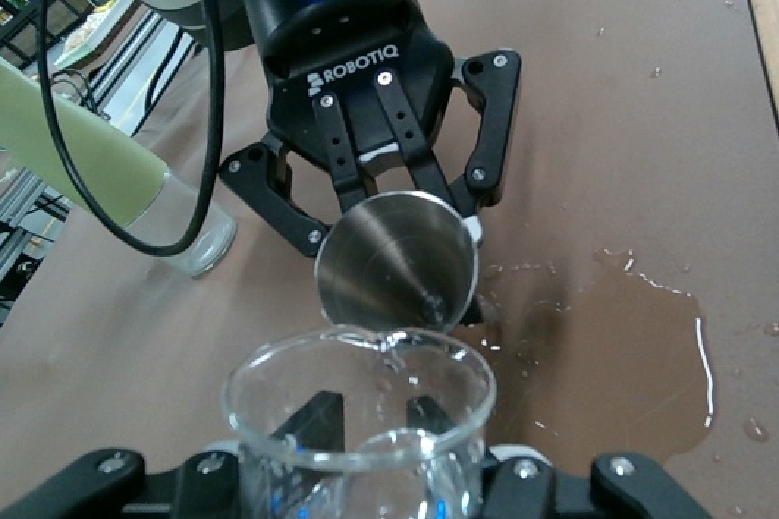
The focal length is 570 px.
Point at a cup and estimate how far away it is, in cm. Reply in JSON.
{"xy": [357, 421], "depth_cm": 14.7}
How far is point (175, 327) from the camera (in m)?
0.494
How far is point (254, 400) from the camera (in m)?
0.130
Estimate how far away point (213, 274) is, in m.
0.512
